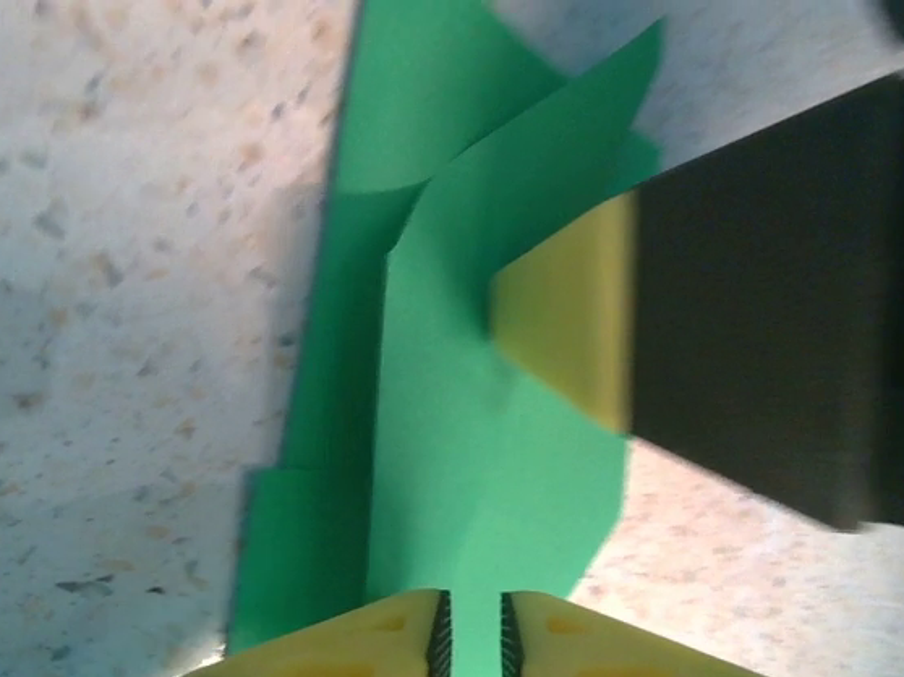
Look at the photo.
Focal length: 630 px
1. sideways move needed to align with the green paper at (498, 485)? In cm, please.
right: 0.4
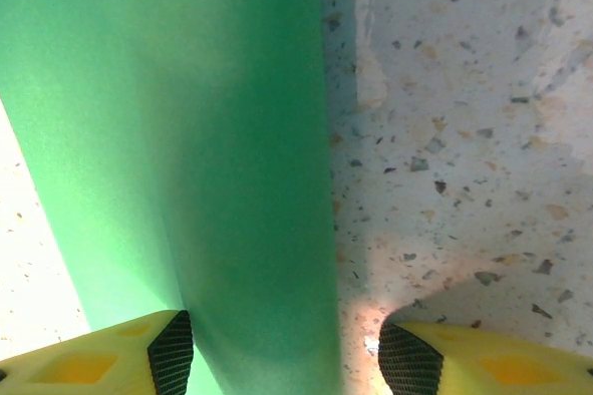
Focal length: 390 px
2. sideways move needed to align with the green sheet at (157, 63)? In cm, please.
left: 2.7
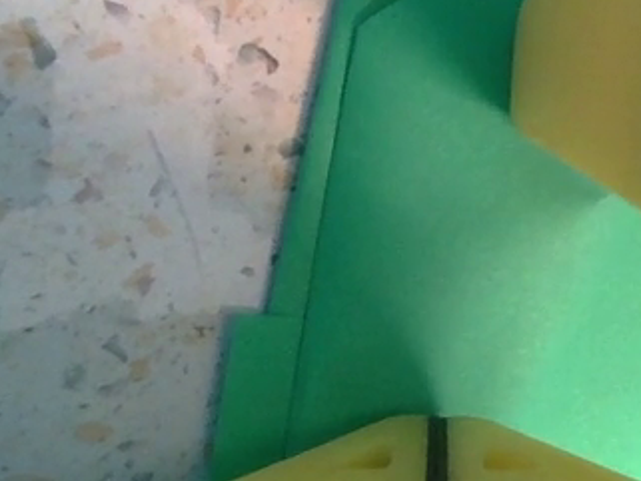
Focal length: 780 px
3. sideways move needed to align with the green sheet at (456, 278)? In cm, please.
right: 0.2
